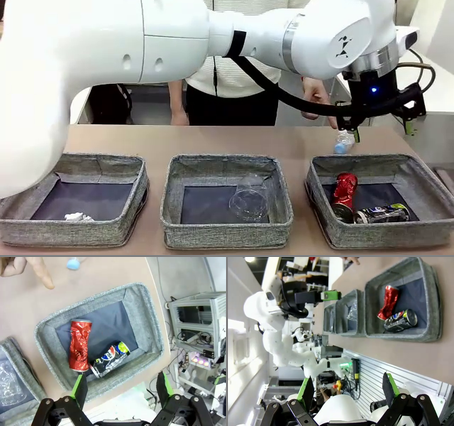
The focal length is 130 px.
What's the depth to the crushed red can at (79, 350) in centimeters? Tell me briefly.
29.3 centimeters.

How far away does the point at (104, 307) sit from the point where this was shot in centimeters? Tell me briefly.
The depth is 34.3 centimeters.

how far the crushed red can at (79, 350) from the dark printed can at (110, 359)
Measure in centimeters. Tell me briefly.
Close to 8.5 centimeters.

